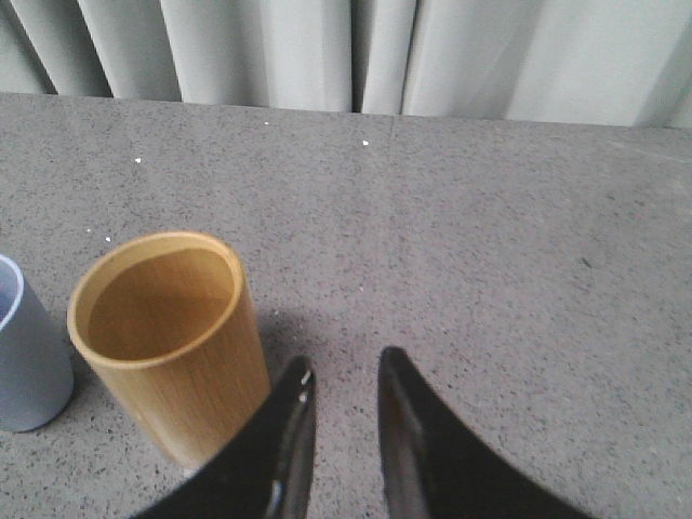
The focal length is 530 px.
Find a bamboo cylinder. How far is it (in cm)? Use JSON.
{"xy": [172, 335], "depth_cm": 31.5}
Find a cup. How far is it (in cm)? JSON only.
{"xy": [27, 353], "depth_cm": 29.3}
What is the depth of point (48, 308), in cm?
40.4
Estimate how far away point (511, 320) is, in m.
0.392
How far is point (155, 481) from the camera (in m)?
0.319
